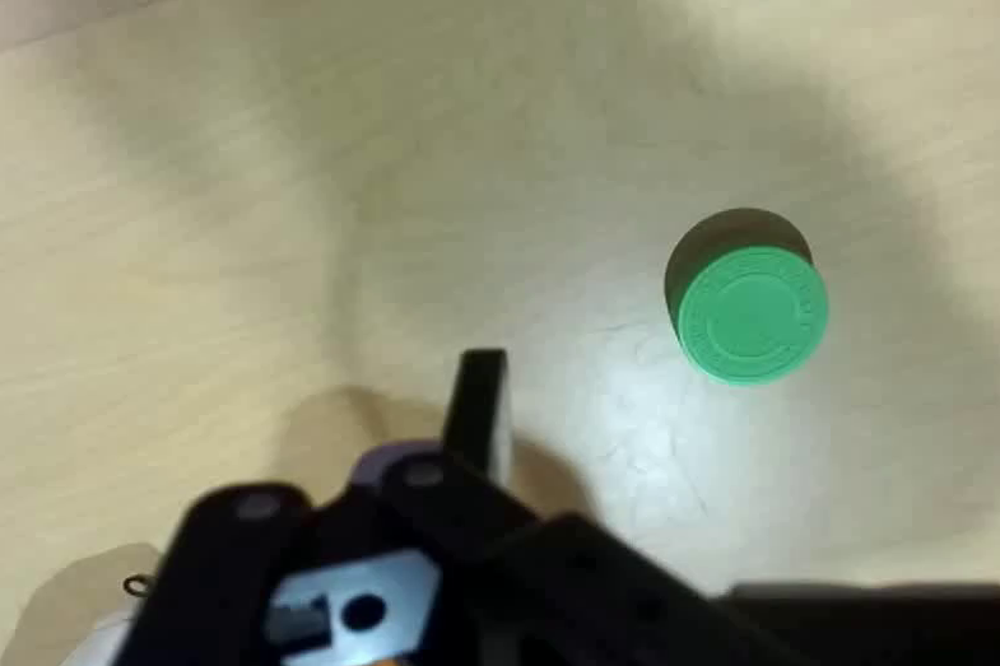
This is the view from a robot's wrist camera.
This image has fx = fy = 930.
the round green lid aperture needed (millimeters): 69
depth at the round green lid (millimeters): 412
